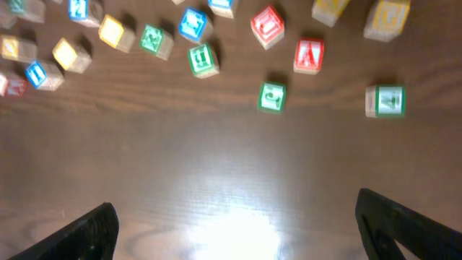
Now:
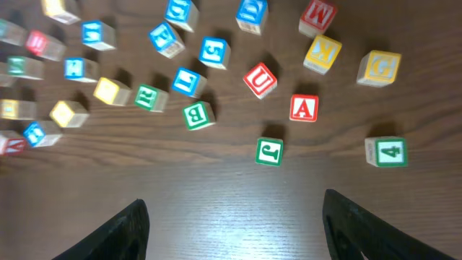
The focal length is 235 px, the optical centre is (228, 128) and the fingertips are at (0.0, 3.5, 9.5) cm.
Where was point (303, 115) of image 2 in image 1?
[307, 64]
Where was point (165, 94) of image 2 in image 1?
[170, 40]
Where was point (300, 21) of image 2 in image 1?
out of view
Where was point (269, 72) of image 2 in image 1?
[277, 17]
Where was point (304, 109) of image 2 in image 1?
[310, 56]
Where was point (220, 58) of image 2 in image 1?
[229, 3]
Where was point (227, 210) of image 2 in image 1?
[227, 159]
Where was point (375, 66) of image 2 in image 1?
[383, 14]
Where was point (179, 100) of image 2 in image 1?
[184, 47]
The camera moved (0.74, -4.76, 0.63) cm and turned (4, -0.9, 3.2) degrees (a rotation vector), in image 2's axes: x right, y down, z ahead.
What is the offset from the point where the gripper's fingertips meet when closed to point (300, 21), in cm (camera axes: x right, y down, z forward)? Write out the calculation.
In image 1: out of view, so can't triangulate
Estimated depth ≈ 27.2 cm
Right of the camera = (x - centre x) × depth / focal length = (300 - 228) × 27.2 / 235 = 8.3 cm
Down from the camera = (y - centre y) × depth / focal length = (21 - 128) × 27.2 / 235 = -12.4 cm
Offset = (right, down, depth) - fingertips = (8.3, -12.4, 27.2) - (0.0, 3.5, 9.5) = (8.3, -15.9, 17.7) cm
If I closed now, would that point be between the fingertips? no
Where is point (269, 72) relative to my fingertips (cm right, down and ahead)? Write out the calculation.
In image 1: (277, 17)
Lens distortion: small
Without the rotation = (277, 17) rotated by (-4, 0.9, -3.2) degrees = (274, 34)
Disparity in y = 34 - 72 = -38 px
Pixels from centre = 34 - 128 = -94 px
Depth = (focal length × move down - pixels from centre × move ahead) / disparity = (235 × (-4.76) - (-94) × 0.63) / (-38) = (-1118.6 - (-59.22)) / (-38) = -1059.38 / (-38) = 27.9 cm
Right of the camera = (x - centre x) × depth / focal length = (269 - 228) × 27.9 / 235 = 4.9 cm
Down from the camera = (y - centre y) × depth / focal length = (72 - 128) × 27.9 / 235 = -6.6 cm
Offset = (right, down, depth) - fingertips = (4.9, -6.6, 27.9) - (0.0, 3.5, 9.5) = (4.9, -10.1, 18.4) cm
If I closed now, would that point be between the fingertips? no
